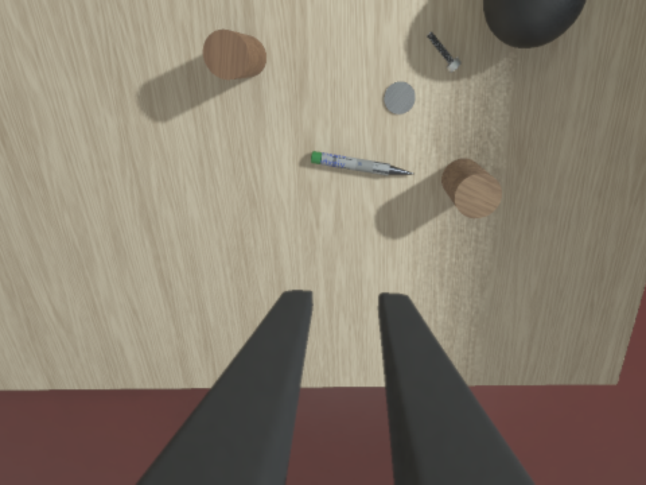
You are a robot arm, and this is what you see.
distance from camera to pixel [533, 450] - 1.653 m
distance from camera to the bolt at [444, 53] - 0.319 m
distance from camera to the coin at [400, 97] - 0.340 m
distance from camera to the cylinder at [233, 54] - 0.284 m
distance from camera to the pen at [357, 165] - 0.356 m
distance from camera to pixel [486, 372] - 0.446 m
